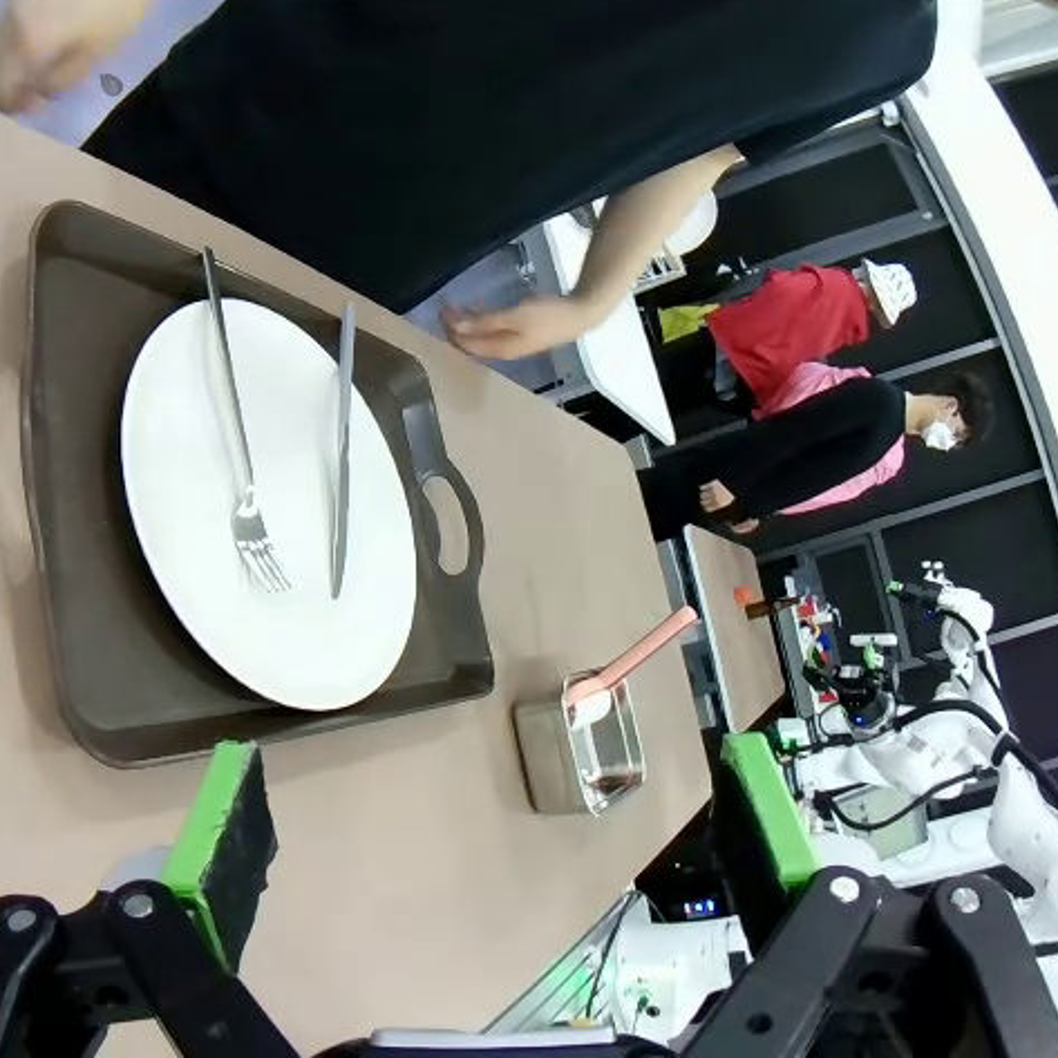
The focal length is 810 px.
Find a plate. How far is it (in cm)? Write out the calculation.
Location: (307, 649)
Endpoints: (189, 308), (347, 702)
Size in pixels = √((347 - 189)² + (702 - 308)²) = 424 px
Physical size ≈ 24.8 cm
Distance = focal length × physical size / size in pixels = 810 × 24.8 / 424 = 47.4 cm
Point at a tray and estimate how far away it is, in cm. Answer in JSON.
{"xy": [142, 694], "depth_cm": 36.5}
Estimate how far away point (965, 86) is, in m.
3.498
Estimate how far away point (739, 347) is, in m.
2.655
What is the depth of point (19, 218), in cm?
36.2
